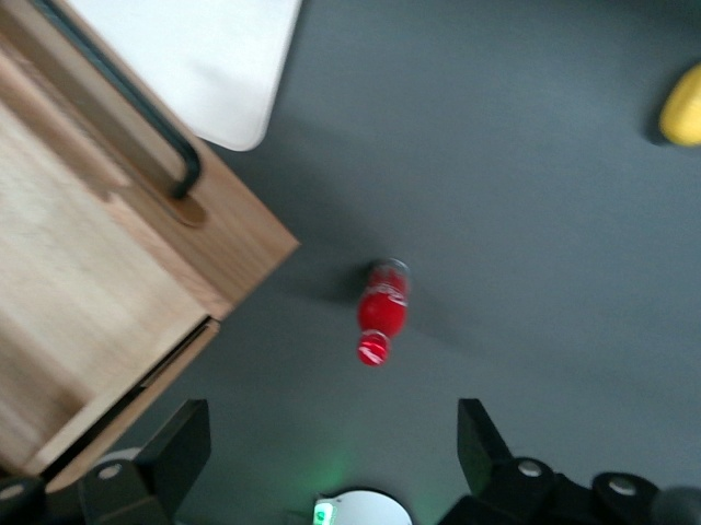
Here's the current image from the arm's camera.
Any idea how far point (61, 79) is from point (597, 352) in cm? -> 63.7 cm
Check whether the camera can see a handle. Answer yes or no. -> yes
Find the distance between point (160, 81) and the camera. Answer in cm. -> 51.3 cm
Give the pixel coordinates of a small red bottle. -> (379, 312)
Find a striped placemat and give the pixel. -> not found
